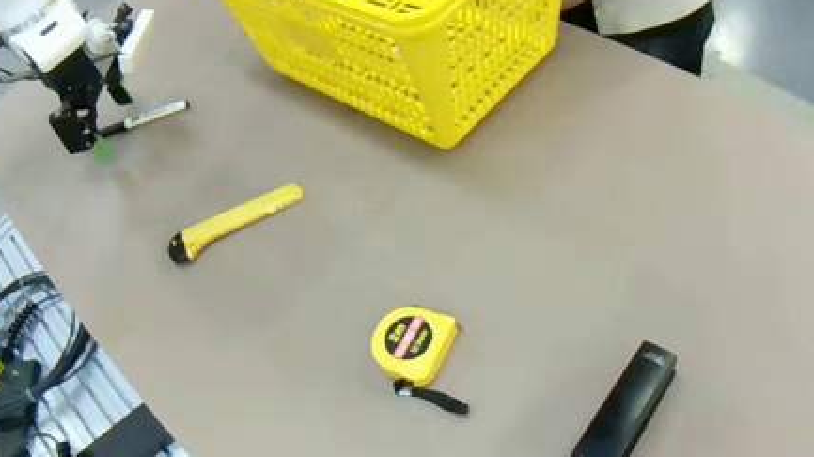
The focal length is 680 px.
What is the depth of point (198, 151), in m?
0.731
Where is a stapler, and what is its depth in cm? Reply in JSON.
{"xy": [623, 420], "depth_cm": 44.3}
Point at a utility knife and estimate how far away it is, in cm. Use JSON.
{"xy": [234, 220], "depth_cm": 64.8}
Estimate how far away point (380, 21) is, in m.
0.483
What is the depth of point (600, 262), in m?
0.556
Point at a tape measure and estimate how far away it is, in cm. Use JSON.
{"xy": [416, 343], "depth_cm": 52.8}
